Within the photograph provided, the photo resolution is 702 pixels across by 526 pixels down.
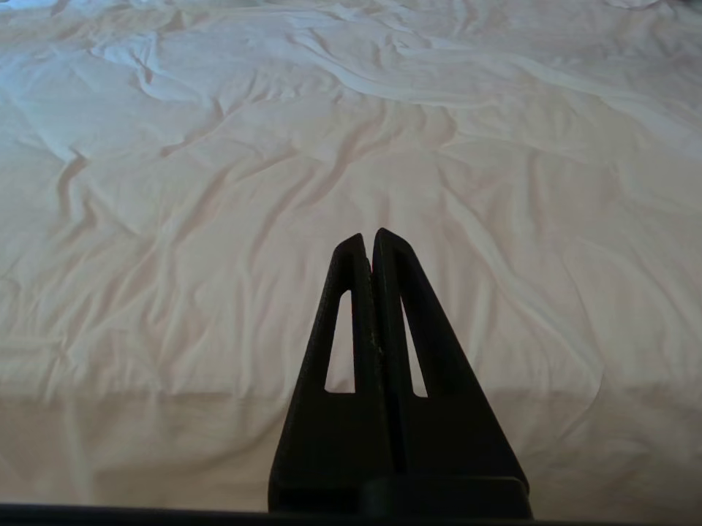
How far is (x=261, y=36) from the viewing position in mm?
848

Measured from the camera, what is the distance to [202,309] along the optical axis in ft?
1.266

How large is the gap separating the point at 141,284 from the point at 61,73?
0.534m

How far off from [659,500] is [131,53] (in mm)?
935

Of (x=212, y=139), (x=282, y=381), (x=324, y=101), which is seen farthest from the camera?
(x=324, y=101)

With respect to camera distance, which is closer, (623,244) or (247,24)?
(623,244)

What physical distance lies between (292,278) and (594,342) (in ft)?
0.802

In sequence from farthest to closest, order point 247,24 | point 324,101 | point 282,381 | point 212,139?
1. point 247,24
2. point 324,101
3. point 212,139
4. point 282,381

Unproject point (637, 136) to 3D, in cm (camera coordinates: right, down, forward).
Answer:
(33.8, -15.0, 57.5)

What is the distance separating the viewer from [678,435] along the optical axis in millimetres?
376

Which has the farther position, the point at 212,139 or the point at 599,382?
the point at 212,139

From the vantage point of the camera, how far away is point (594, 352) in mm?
369

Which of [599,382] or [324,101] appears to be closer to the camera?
[599,382]

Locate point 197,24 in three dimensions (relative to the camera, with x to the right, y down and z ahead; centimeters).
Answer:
(-29.7, -46.0, 89.4)

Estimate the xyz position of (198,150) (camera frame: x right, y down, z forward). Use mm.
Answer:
(-185, -136, 559)

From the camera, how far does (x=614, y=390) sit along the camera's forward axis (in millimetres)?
363

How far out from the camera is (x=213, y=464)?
14.58 inches

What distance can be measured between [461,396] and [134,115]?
0.664 m

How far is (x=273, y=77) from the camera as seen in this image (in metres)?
0.718

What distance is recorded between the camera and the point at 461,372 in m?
0.096

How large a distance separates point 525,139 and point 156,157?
437 millimetres

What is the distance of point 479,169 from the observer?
524 mm

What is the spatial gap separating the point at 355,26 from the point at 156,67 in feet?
1.225
